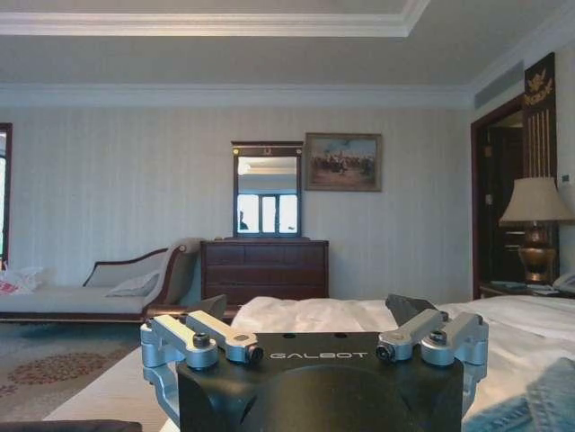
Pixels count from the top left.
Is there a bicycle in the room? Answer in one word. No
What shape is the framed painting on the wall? Rectangular
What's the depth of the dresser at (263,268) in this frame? About 3.21m
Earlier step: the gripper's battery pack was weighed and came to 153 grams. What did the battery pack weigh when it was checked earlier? The battery pack weighed 153 grams.
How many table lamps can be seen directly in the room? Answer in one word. One
